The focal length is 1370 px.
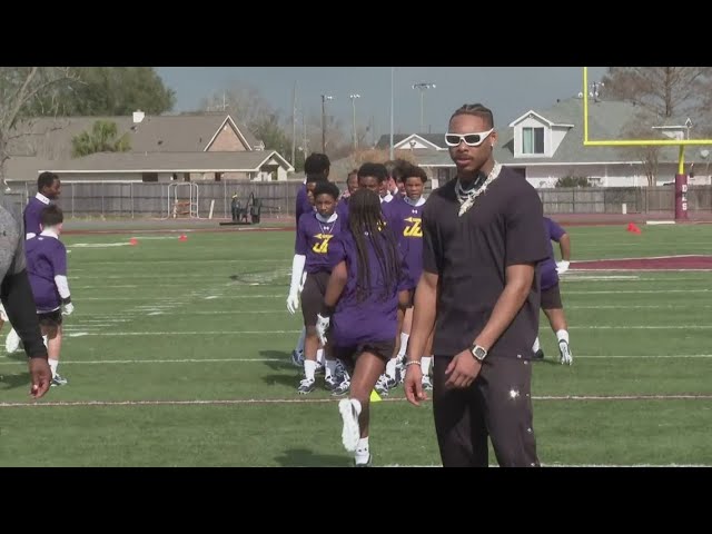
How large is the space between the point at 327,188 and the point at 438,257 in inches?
208

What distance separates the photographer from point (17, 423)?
10.8 metres

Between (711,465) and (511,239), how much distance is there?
3099 millimetres

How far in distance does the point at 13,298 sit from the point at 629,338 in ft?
32.5

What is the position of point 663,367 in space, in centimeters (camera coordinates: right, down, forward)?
(295, 97, 1316)

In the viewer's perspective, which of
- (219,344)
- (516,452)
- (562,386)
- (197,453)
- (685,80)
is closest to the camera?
(516,452)

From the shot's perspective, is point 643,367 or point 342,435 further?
point 643,367

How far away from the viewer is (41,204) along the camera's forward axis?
14031 millimetres

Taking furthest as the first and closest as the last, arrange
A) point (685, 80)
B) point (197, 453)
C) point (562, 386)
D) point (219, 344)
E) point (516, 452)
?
point (685, 80) → point (219, 344) → point (562, 386) → point (197, 453) → point (516, 452)

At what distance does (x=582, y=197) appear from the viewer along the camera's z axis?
71250 millimetres

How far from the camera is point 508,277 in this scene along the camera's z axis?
6.36 m

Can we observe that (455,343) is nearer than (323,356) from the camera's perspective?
Yes

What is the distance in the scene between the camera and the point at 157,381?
42.5 ft

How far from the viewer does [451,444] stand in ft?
21.2

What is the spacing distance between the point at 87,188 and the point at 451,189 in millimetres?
68000

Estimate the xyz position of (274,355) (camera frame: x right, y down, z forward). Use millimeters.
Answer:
(-877, 949, 14719)

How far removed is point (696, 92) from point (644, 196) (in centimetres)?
2826

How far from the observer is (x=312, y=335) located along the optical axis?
12.1 metres

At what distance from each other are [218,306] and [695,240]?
63.0ft

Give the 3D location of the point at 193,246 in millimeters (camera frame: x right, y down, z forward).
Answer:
(-4484, -566, 37750)

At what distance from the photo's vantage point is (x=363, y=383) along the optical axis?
8.96 metres

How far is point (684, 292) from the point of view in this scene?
2103 cm

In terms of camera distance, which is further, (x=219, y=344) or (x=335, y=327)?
(x=219, y=344)
